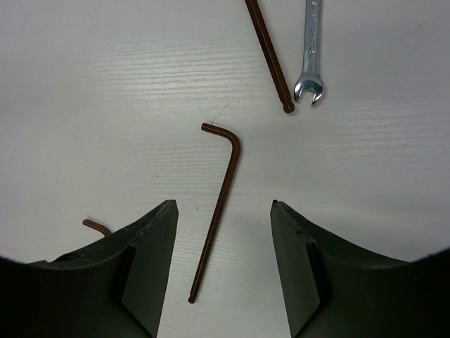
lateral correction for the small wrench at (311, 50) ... right
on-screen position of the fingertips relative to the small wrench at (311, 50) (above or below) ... below
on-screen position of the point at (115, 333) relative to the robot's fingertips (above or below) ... below
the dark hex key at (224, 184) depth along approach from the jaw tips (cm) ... 4.6
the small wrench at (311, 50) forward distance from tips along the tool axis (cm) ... 10.4
